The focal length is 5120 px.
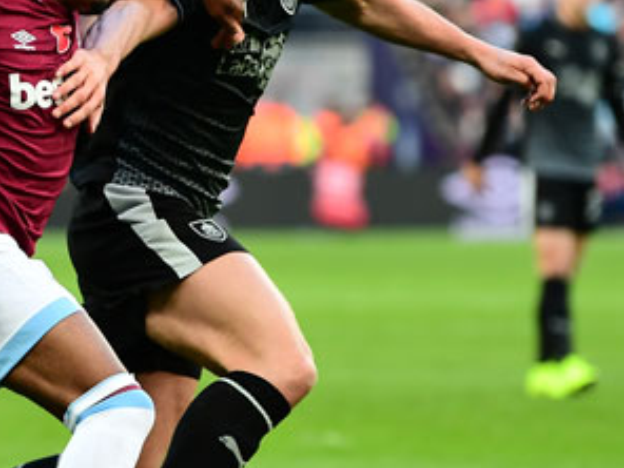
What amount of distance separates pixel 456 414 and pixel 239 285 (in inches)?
540

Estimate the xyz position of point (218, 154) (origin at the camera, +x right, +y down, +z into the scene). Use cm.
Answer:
(-27, -22, 1452)

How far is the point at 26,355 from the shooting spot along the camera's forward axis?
480 inches

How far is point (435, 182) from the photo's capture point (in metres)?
69.4

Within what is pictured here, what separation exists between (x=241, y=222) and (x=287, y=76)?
8941 mm

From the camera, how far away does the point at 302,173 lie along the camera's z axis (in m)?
67.9

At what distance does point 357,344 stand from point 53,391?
24092 mm

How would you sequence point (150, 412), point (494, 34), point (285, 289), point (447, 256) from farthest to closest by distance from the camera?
point (494, 34)
point (447, 256)
point (285, 289)
point (150, 412)

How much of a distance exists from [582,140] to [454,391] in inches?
65.0

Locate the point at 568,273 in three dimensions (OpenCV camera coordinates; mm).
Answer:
(1477, 225, 29601)

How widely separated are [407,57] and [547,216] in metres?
44.0

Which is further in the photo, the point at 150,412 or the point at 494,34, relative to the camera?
the point at 494,34

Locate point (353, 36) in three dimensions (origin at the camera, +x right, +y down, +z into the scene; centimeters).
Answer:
(61, -293, 7608)

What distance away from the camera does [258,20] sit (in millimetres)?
14310

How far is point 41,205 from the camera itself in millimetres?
12742

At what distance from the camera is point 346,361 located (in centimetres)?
3378

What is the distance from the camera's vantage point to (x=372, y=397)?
29.4 meters

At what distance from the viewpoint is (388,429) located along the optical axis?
2611 cm

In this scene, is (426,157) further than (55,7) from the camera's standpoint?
Yes

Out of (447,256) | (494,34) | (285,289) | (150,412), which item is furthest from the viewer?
(494,34)

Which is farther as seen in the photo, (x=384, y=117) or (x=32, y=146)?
(x=384, y=117)

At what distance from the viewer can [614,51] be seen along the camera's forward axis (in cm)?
3030

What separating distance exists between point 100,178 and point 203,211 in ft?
1.00
